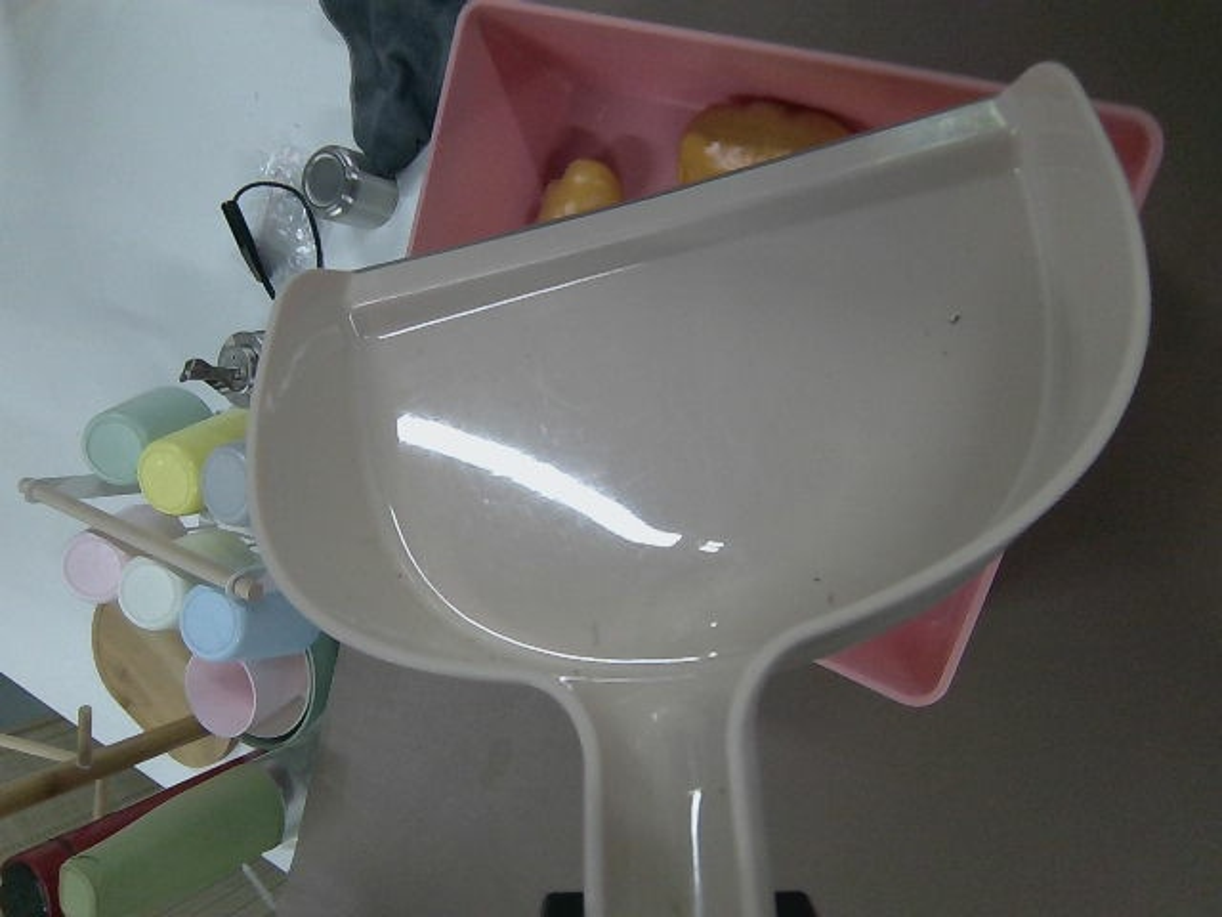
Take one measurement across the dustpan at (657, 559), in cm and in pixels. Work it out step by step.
True span: about 15.9 cm
Edges: (356, 645), (1109, 431)
Apparent span = sqrt((1109 - 356)^2 + (645 - 431)^2) = 783 px
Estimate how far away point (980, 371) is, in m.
0.23
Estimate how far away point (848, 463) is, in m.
0.23
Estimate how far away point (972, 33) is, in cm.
50.5
